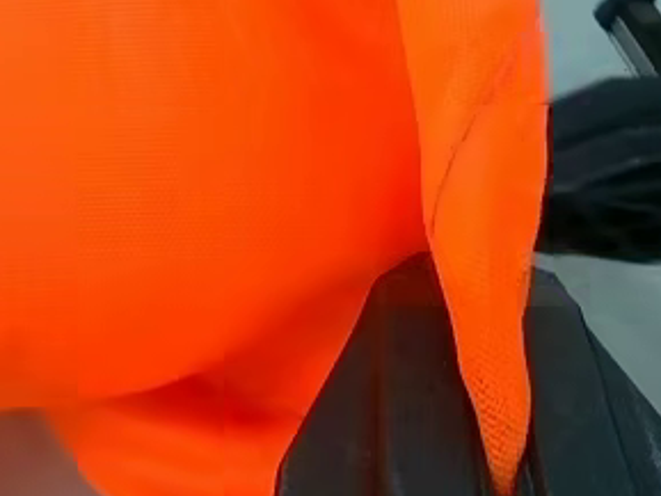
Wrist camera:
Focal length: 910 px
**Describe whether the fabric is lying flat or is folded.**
The fabric is loosely folded and draped rather than lying flat.

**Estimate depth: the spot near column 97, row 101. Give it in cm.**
9.5

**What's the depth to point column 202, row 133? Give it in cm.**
9.4

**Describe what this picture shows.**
A close-up of bright orange fabric draped over and around dark gripper parts, with a blurry black object and a grey surface at the right.

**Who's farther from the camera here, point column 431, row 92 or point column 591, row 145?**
point column 591, row 145

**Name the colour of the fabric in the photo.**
Bright orange

